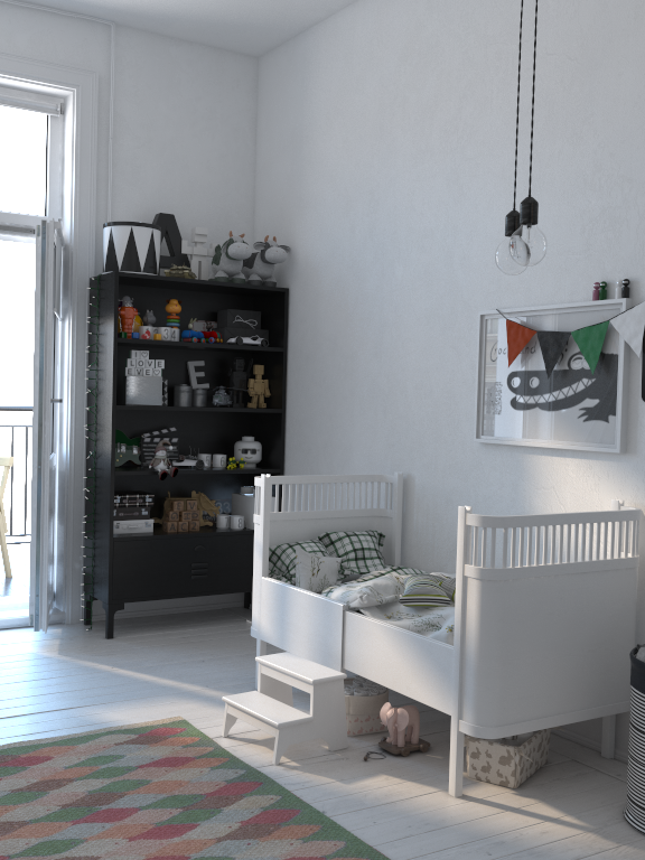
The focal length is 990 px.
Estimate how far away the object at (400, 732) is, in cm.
318.5
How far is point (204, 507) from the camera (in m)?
4.925
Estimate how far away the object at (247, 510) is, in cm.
508.4
